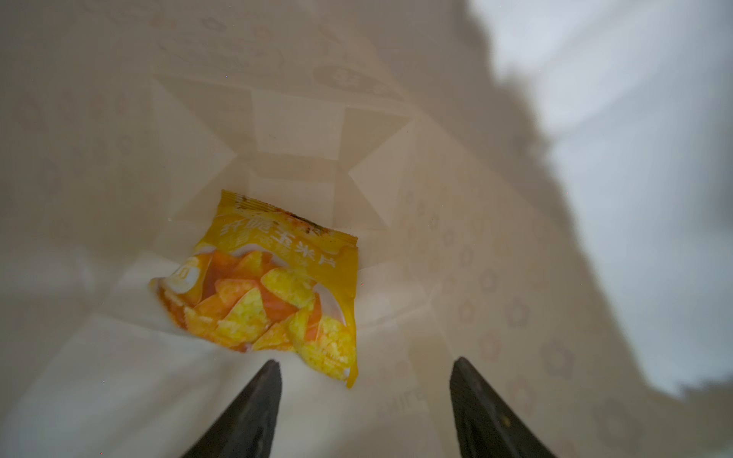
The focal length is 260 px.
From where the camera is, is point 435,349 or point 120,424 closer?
point 120,424

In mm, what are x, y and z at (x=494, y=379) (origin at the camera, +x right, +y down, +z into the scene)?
(88, 100, 176)

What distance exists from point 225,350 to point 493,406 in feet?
0.53

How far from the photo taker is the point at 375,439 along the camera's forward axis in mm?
145

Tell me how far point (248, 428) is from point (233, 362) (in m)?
0.11

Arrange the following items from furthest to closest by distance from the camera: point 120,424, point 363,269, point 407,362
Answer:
point 363,269, point 407,362, point 120,424

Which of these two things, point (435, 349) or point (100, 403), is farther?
point (435, 349)

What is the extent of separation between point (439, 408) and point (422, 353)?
0.03m

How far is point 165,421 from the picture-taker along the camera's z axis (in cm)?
13.5

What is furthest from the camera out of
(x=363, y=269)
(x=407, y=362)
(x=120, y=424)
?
(x=363, y=269)

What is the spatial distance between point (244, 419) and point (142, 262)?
20.2 cm

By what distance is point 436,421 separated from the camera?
0.517 ft

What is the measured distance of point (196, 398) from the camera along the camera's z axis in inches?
5.69

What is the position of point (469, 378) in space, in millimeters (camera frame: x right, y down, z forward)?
(33, 46, 81)

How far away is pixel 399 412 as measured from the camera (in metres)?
0.16

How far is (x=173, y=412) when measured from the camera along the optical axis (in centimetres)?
13.8

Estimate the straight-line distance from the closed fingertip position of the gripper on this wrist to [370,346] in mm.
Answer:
97

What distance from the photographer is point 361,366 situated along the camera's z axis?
6.86 inches

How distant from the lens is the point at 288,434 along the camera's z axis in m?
0.14

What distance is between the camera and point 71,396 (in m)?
0.14

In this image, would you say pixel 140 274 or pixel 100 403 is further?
pixel 140 274

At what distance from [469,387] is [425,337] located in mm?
125

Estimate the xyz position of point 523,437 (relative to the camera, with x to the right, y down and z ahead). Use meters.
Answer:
(0.038, 0.047, 0.061)

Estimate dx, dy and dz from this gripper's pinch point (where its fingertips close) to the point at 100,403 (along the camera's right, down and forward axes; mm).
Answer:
(-138, 38, 41)

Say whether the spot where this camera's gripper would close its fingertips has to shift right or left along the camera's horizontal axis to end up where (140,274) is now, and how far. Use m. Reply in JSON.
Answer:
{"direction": "left", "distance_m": 0.171}
